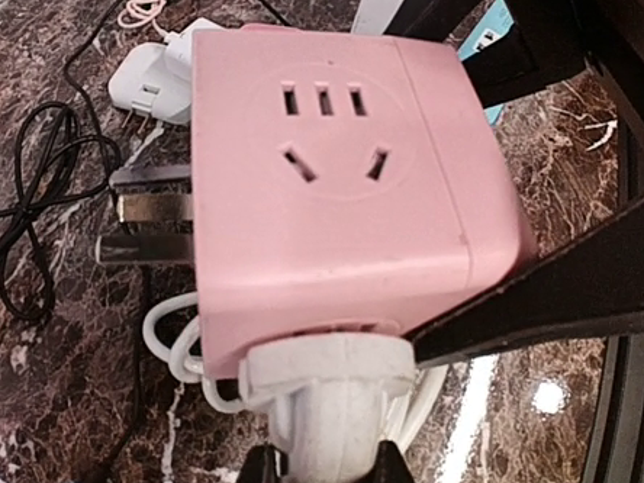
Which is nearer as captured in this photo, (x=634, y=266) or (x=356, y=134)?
(x=634, y=266)

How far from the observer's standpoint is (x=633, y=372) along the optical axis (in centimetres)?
27.8

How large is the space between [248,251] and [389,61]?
0.052 metres

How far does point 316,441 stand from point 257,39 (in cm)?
7.5

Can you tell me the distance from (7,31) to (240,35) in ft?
1.249

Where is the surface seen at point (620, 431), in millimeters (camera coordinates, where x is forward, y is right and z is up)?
(261, 187, -123)

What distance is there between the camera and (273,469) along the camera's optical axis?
8.8 cm

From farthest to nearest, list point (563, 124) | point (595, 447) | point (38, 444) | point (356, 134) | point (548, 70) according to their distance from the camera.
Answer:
point (563, 124)
point (595, 447)
point (38, 444)
point (548, 70)
point (356, 134)

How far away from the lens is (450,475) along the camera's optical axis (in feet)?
0.808

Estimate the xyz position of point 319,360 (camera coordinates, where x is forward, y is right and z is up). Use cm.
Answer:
(7.7, 0.0, -1.9)

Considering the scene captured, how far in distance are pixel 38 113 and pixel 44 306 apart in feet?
0.482

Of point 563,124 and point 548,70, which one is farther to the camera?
point 563,124

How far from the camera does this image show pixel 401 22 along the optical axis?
4.21 inches

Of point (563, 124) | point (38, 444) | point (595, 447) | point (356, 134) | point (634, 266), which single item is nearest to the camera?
point (634, 266)

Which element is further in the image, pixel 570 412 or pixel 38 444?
pixel 570 412

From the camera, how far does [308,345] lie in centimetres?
7.7

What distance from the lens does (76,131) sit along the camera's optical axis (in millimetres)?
304

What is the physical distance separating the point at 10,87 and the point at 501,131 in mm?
375

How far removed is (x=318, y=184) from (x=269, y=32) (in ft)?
0.124

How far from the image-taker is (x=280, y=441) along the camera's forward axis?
85mm

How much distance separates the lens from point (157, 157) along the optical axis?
305 millimetres

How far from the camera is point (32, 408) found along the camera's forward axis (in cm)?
23.4

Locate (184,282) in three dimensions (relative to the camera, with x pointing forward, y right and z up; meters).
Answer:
(0.275, -0.078, -0.024)
